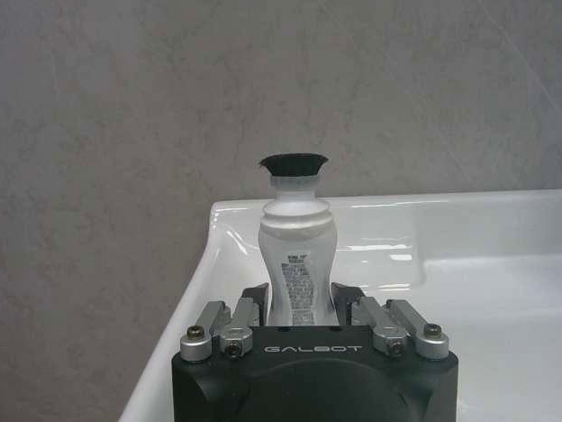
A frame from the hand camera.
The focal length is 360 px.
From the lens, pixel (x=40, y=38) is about 34 cm away.
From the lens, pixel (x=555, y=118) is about 36 cm away.
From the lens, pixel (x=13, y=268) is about 42 cm away.
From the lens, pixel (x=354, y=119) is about 37 cm away.
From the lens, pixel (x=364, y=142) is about 37 cm away.
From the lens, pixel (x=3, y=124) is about 37 cm away.
